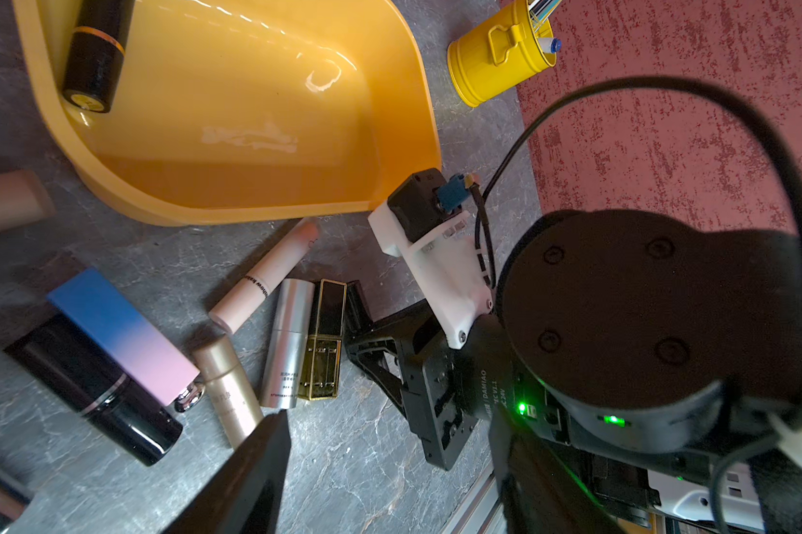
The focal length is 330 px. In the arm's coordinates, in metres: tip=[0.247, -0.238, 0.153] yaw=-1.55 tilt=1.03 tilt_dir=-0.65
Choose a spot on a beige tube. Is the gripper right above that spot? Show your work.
Beige tube: pixel (241, 301)
Where the gripper would land: (226, 386)
Gap right in the image ≈ 0.004 m
Gap up in the image ≈ 0.043 m
Image right, in the arm's axes = (cos(yaw), sin(yaw)) = (cos(-1.55), sin(-1.55)) = (0.021, -1.000)
Image up, in the arm's axes = (-sin(yaw), cos(yaw)) = (1.000, 0.021)
Move = gap right · image right + gap up · image up = 0.004 · (0.021, -1.000) + 0.043 · (1.000, 0.021) = (0.043, -0.003) m
New position = tip + move = (0.247, -0.238) + (0.043, -0.003) = (0.290, -0.241) m
Length of the move = √(0.043² + (-0.003)²) = 0.043 m
Lined up (within 0.02 m)? 0.043 ≥ 0.02, so no
